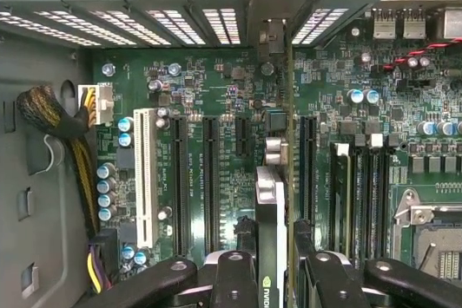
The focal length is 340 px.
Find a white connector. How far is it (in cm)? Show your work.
Position in the image: (143, 116)
Edges: (144, 108), (148, 246)
Apparent size = sqrt((148 - 144)^2 + (246 - 108)^2) = 138 px
Actual size: about 8.5 cm
Distance = focal length * actual size / apparent size = 340 * 8.5 / 138 = 20.9 cm
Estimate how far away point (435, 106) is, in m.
0.220
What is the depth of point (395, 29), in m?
0.202
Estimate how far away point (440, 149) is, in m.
0.221
